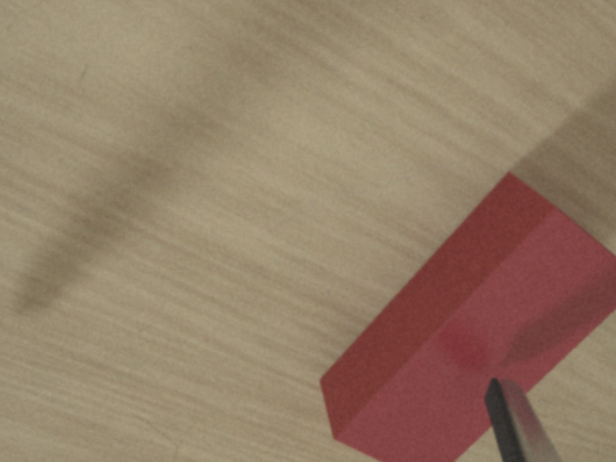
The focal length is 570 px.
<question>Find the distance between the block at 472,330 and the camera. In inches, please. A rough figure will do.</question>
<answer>4</answer>
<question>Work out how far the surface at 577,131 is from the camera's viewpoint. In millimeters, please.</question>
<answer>106</answer>
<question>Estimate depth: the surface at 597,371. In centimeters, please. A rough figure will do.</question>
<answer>14</answer>
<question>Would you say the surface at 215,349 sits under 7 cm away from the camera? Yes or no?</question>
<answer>no</answer>
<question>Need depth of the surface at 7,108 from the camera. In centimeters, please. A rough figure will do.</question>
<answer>9</answer>
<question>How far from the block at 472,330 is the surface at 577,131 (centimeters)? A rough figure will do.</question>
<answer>4</answer>
